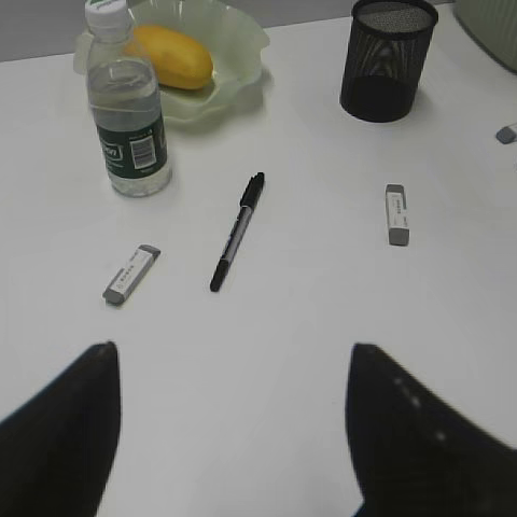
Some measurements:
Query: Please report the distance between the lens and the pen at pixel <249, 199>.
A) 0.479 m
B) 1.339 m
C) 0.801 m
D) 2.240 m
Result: A)
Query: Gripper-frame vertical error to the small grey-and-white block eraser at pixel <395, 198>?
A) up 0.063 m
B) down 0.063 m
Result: B)
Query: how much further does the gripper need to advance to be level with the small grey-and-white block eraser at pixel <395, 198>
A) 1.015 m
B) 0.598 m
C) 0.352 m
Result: C)
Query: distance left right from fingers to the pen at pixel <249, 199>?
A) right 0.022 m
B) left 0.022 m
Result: A)
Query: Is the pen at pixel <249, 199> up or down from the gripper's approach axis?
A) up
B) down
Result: B)
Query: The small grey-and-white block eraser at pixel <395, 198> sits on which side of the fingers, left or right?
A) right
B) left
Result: A)
